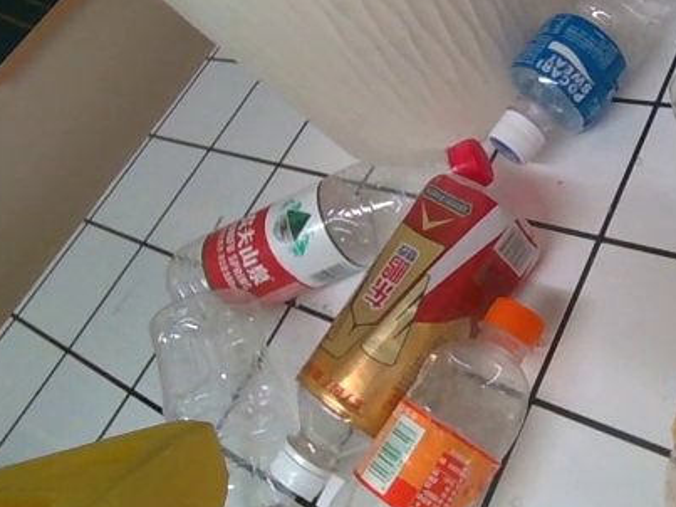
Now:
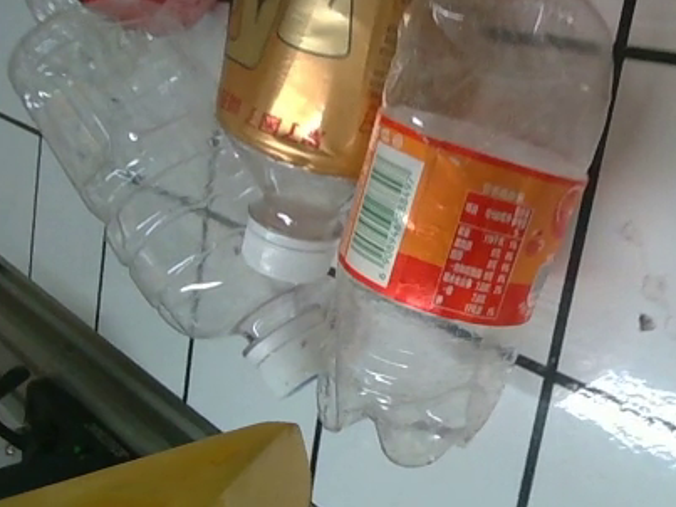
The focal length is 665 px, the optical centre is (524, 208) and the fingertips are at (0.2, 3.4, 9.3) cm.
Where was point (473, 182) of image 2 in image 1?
[447, 446]
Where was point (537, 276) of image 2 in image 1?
out of view
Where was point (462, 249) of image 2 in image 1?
[431, 482]
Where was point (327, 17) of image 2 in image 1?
[390, 343]
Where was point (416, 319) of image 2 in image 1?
out of view
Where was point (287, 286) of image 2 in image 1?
[279, 501]
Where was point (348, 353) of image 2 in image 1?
out of view
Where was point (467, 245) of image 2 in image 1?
[434, 480]
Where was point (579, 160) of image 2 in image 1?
[500, 451]
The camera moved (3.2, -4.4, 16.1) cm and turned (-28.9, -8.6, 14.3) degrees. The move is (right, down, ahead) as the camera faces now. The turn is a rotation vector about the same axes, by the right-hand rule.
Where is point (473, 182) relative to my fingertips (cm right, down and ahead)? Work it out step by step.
In image 1: (447, 446)
Lens distortion: small
With the camera's turn undone = (447, 446) rotated by (28.9, 8.6, -14.3) degrees = (566, 101)
Disparity in x = 566 - 473 = 93 px
Pixels from centre = 566 - 524 = 42 px
Depth = (focal length · move right - pixels from centre · move ahead) / disparity = (665 · 3.2 - 42 · 16.1) / 93 = (2128 - 676.2) / 93 = 1451.8 / 93 = 15.6 cm
Right of the camera = (x - centre x) · depth / focal length = (473 - 524) · 15.6 / 665 = -1.2 cm
Down from the camera = (y - centre y) · depth / focal length = (182 - 208) · 15.6 / 665 = -0.6 cm
From the fingertips = (right, down, depth) - fingertips = (-1.2, -0.6, 15.6) - (0.2, 3.4, 9.3) = (-1.4, -4.0, 6.3) cm
Between the fingers? no
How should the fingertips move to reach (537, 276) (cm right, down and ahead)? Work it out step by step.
In image 1: out of view, so can't triangulate
Estimated depth ≈ 17.0 cm
Right of the camera = (x - centre x) · depth / focal length = (537 - 524) · 17.0 / 665 = 0.3 cm
Down from the camera = (y - centre y) · depth / focal length = (276 - 208) · 17.0 / 665 = 1.7 cm
From the fingertips = (right, down, depth) - fingertips = (0.3, 1.7, 17.0) - (0.2, 3.4, 9.3) = (0.1, -1.7, 7.7) cm
Between the fingers? no
